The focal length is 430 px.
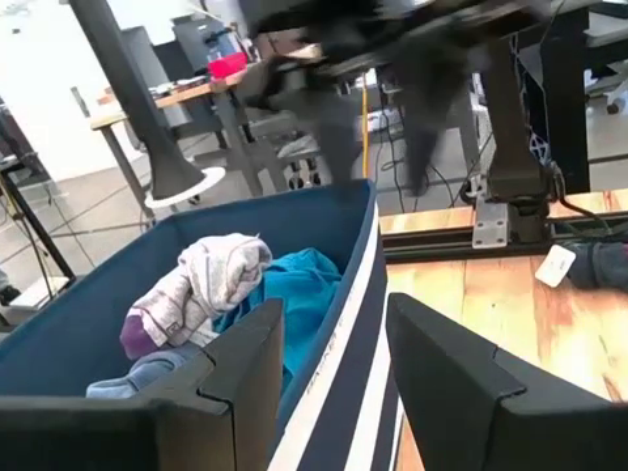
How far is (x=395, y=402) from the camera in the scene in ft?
1.405

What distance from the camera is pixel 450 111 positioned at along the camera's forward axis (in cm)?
24.1

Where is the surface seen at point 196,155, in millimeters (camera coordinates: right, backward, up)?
(-1097, -3944, 753)

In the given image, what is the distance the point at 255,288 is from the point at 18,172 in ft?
9.247

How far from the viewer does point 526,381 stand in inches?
2.46

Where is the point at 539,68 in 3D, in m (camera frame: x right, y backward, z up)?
(0.489, -0.927, 0.362)

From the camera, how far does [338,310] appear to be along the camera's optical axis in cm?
24.6

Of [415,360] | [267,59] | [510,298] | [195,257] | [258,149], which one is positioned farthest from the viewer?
[258,149]

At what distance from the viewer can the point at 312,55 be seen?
0.254 m

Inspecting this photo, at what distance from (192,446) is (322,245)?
0.390 m

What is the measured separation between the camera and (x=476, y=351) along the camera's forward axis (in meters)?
0.073

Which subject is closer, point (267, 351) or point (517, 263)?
point (267, 351)

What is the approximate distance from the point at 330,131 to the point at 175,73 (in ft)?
13.806

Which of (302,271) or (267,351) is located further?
(302,271)

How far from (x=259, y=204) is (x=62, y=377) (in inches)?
9.68

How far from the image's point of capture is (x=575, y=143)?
38.26 inches

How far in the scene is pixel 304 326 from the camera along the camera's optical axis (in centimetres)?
35.2
